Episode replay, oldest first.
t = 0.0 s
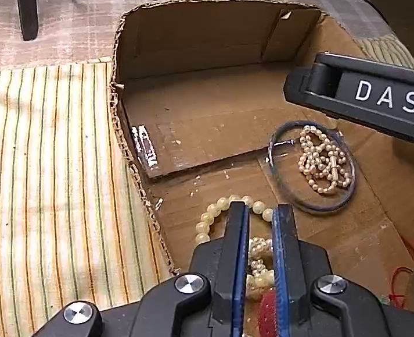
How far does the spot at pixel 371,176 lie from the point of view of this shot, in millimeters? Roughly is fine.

248 millimeters.

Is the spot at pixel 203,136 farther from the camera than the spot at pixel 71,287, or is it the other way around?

The spot at pixel 203,136.

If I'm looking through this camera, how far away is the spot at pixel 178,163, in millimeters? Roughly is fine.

224 millimeters.

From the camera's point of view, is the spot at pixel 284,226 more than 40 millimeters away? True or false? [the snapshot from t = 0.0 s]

True.

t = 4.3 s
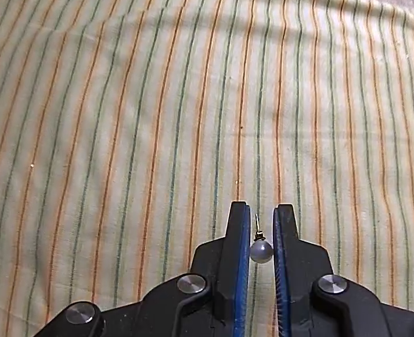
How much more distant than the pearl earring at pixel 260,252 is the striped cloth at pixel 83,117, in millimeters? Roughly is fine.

38 millimeters.

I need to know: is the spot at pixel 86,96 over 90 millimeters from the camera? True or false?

True.

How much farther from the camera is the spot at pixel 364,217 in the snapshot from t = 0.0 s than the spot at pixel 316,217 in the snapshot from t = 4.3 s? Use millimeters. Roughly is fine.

82 millimeters.

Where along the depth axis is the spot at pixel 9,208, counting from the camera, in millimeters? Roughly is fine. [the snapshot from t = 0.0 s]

192 millimeters.

